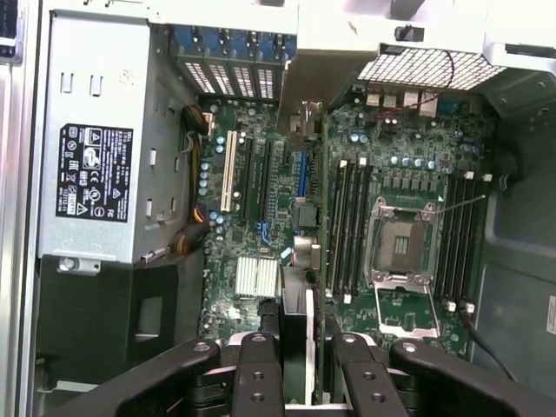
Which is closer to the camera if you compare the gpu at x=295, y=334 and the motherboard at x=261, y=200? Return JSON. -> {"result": "gpu"}
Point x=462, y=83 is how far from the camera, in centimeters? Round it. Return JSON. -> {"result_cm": 32}
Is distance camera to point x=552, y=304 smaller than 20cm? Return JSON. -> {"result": false}
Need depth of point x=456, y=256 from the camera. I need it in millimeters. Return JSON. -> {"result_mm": 378}
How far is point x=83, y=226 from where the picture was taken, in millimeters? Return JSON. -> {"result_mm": 234}
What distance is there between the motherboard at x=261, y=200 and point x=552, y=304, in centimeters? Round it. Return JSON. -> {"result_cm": 28}
